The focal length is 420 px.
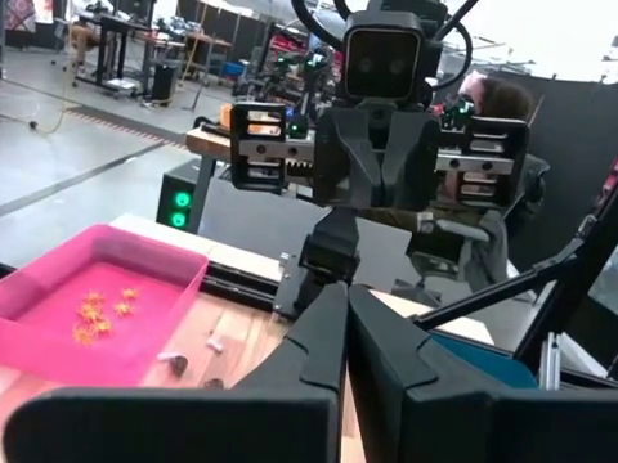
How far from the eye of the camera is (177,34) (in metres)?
5.378

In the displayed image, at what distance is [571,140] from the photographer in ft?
10.837

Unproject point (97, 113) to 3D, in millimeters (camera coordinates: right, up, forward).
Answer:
(-2421, 1347, 4763)

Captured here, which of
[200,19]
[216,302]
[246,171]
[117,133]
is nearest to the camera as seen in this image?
[246,171]

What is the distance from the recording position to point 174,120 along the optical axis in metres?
5.250

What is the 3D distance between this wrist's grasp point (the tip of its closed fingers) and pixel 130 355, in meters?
0.383

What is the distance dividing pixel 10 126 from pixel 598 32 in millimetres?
5698

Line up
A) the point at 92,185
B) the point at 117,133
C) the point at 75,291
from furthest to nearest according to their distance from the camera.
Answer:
1. the point at 117,133
2. the point at 92,185
3. the point at 75,291

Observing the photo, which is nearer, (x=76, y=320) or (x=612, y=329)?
(x=76, y=320)

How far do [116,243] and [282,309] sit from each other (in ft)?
0.936

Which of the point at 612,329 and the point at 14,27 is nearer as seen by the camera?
the point at 612,329

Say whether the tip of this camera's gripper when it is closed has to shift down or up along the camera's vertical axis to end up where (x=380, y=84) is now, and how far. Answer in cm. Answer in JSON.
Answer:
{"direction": "up", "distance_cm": 11.6}

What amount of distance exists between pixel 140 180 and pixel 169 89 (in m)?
2.657

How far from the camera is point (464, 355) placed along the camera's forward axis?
2.073ft

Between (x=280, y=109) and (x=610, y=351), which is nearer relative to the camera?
(x=280, y=109)

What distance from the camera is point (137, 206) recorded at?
2.958 metres

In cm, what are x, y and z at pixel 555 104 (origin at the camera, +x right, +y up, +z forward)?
(213.1, 109.6, 356.9)

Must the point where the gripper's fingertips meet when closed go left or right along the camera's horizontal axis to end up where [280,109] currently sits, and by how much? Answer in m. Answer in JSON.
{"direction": "left", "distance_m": 0.029}

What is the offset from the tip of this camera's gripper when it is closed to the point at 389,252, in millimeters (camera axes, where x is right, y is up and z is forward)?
(320, -67, 1604)

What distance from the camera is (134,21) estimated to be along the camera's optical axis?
524.2 cm

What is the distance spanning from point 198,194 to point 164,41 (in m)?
4.489

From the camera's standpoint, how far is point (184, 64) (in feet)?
18.450

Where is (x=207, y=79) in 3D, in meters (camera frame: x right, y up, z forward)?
(-1.383, 2.089, 5.719)

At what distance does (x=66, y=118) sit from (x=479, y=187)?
4974 mm

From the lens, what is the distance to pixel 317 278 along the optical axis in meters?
0.663

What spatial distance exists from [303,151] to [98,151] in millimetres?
3985

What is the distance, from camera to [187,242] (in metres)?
0.804
